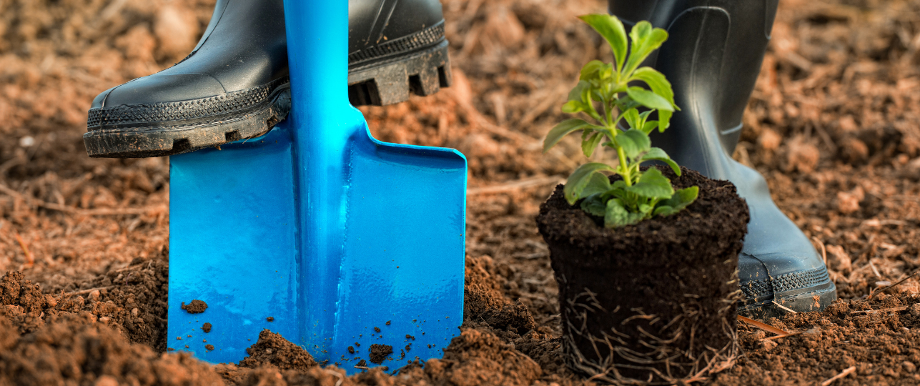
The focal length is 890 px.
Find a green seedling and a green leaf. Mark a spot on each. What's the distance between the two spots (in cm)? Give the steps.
Green seedling: pixel (625, 139), depth ≈ 52.5 cm
Green leaf: pixel (658, 89), depth ≈ 53.1 cm
Gap in the image plane ≈ 3.6 cm
Depth gap = 53.1 − 52.5 = 0.6 cm
Total distance = √(gap in the image plane² + depth gap²) = √(3.6² + 0.6²) = 3.6 cm
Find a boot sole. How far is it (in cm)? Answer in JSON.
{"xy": [276, 109], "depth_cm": 67.7}
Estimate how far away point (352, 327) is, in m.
0.66
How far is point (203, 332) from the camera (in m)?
0.67
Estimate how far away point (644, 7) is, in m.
0.71
